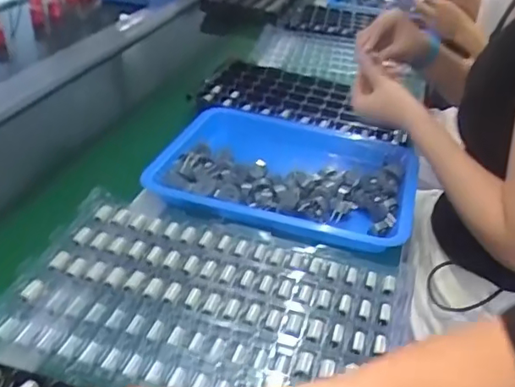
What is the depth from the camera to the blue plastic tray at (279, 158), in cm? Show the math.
Edge pixels: (145, 169), (411, 229)
Physical span parallel to the image plane ≈ 37.2 cm
Span in the image = sqrt((411 - 145)^2 + (229 - 169)^2) = 273 px
Focal length ≈ 530 px
Distance from the camera = focal length * physical span / span in the image = 530 * 37.2 / 273 = 72.2 cm
